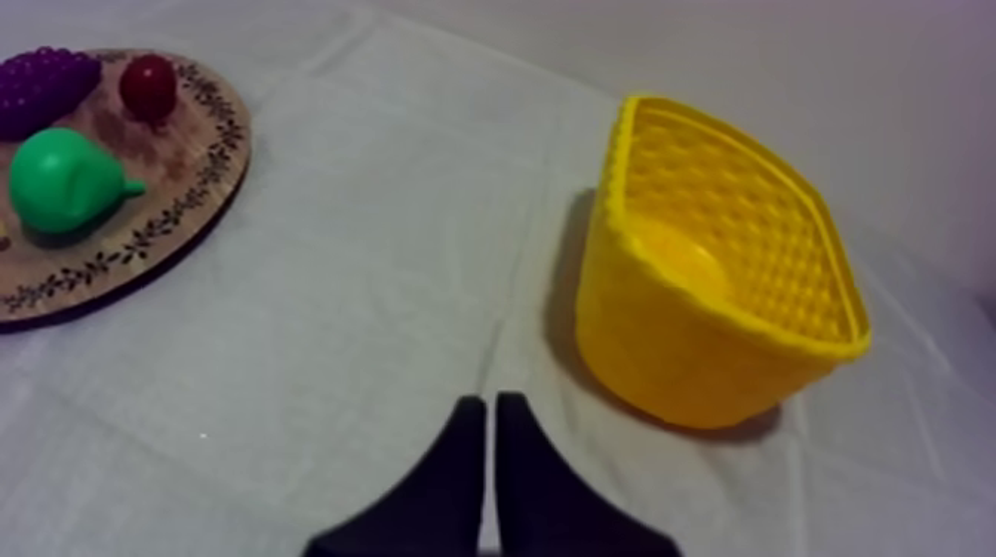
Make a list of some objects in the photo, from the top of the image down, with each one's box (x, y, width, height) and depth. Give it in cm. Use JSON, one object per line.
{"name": "round wooden board", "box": [0, 50, 250, 277], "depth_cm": 34.5}
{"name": "red toy cherry", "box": [119, 55, 57, 68], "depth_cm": 34.4}
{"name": "yellow plastic basket", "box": [577, 96, 293, 332], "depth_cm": 45.3}
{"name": "green toy pear", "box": [9, 127, 136, 107], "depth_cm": 24.9}

